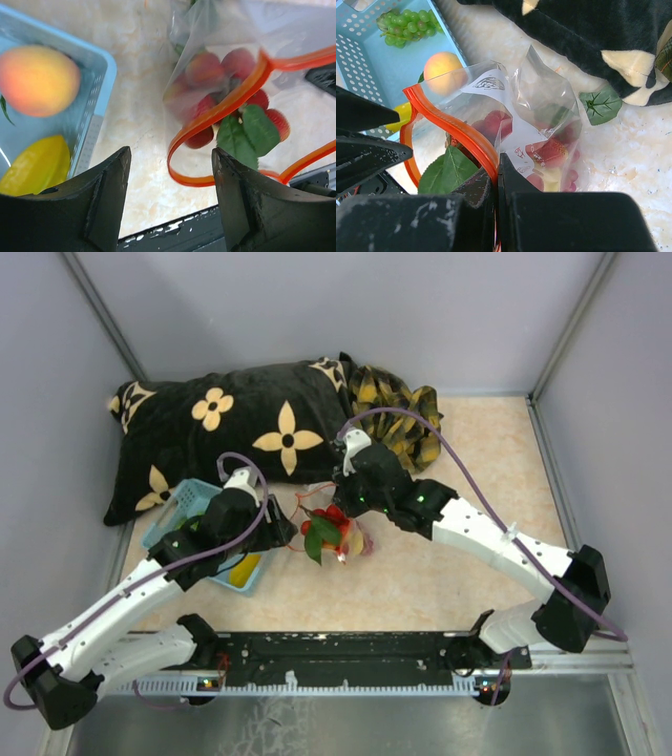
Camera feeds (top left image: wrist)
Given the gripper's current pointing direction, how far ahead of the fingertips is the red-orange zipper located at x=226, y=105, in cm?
About 1.0 centimeters, forward only.
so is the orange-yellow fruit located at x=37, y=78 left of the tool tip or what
yep
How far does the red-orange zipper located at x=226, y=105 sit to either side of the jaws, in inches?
Close to 1.3 inches right.
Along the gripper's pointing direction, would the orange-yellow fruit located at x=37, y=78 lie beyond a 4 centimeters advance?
yep
